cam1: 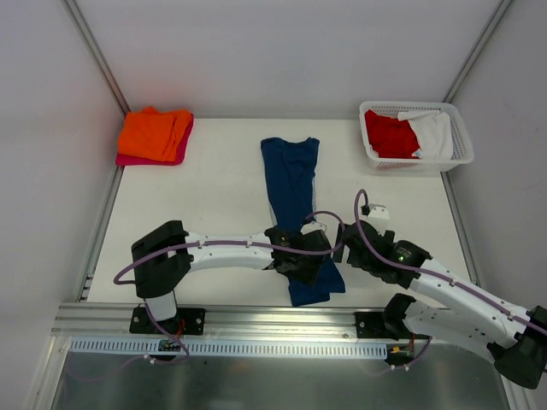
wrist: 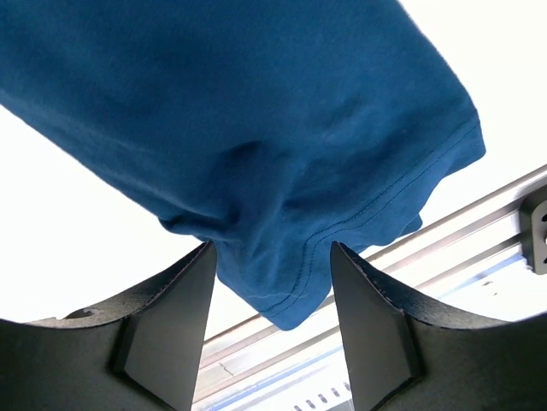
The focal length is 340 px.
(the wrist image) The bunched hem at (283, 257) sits 183 millimetres from the camera.
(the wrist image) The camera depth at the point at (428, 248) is 201 millimetres.
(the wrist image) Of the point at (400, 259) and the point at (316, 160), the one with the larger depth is the point at (400, 259).
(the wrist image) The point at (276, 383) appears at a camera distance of 247 millimetres.
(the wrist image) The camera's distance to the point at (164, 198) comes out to 159 millimetres.
